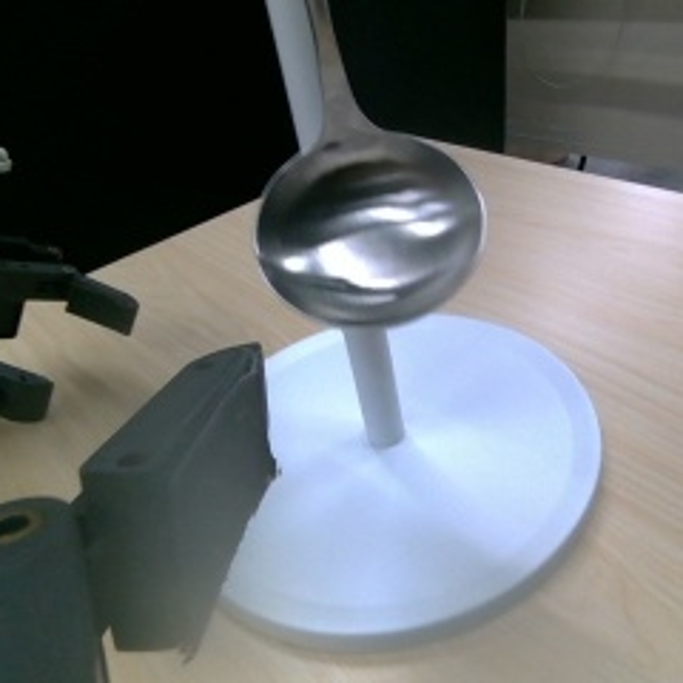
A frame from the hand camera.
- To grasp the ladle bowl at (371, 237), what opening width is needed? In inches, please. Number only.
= 2.7
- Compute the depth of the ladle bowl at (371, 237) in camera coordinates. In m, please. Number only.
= 0.183
